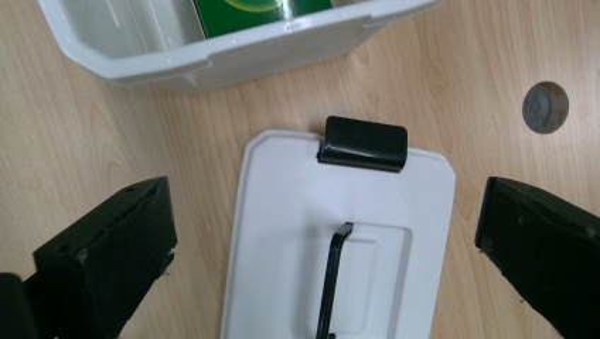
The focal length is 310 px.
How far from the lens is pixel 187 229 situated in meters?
0.255

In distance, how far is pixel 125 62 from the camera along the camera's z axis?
112mm

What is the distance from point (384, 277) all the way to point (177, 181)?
0.188 metres

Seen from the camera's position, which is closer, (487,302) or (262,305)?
(262,305)

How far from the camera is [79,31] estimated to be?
11.7 centimetres

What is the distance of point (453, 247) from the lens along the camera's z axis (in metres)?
0.289

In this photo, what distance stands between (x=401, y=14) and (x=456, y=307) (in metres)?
0.279

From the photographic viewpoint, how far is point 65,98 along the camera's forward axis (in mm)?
233

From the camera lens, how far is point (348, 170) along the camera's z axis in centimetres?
23.9

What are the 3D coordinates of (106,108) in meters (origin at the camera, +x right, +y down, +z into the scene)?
(-0.150, -0.048, 0.238)

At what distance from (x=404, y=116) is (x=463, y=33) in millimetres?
92

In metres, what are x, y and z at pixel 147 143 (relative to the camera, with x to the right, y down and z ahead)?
(-0.121, -0.021, 0.244)

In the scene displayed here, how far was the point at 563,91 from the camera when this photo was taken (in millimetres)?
290

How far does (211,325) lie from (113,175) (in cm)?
15.0

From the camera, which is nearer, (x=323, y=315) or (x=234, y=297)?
(x=323, y=315)

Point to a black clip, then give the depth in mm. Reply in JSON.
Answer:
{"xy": [364, 143], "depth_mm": 230}

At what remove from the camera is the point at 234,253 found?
244 mm

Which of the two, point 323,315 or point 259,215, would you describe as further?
point 259,215
